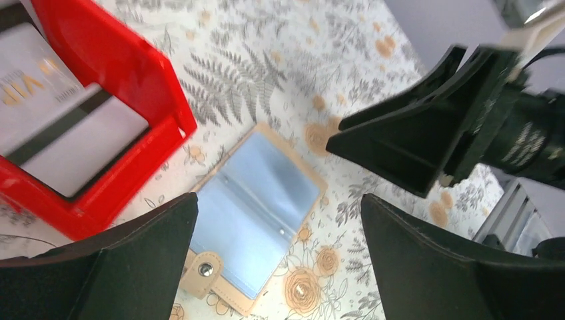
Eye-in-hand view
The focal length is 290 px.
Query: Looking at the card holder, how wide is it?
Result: 10.3cm.
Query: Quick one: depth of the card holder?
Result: 28.5cm.
